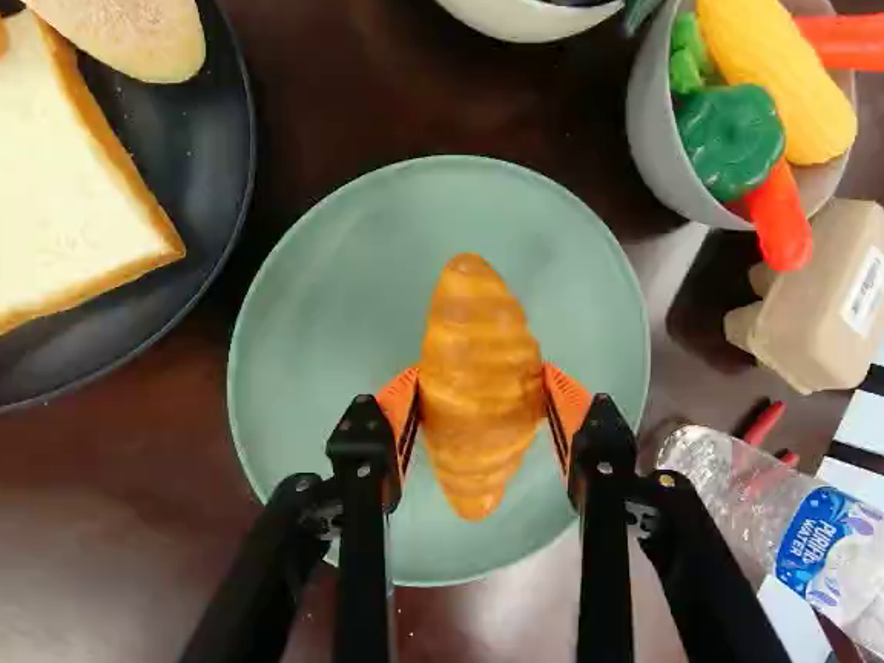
<question>Estimate the actual length of the croissant at (479, 353). (Unit: centimeters) Round it.</question>
<answer>~13 cm.</answer>
<question>Give your best guess for how wide the croissant at (479, 353) is. (Unit: centimeters) Round it.</question>
<answer>~6 cm.</answer>
<question>Of the two, the green plate at (330, 323) and the croissant at (479, 353), which one is farther back?</question>
<answer>The green plate.</answer>
<question>Which of these two is further from the camera: the black plate at (189, 138), the bread slice at (71, 223)?</question>
<answer>The black plate.</answer>
